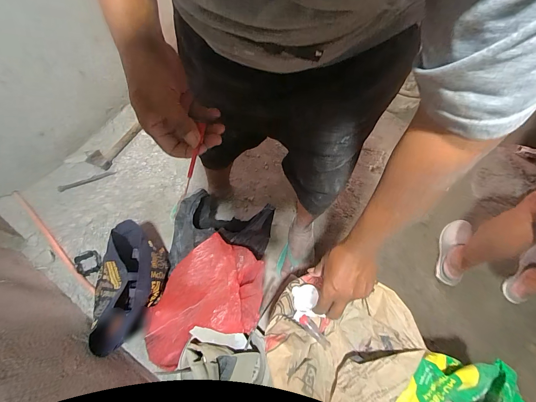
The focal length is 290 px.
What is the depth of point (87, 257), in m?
1.01
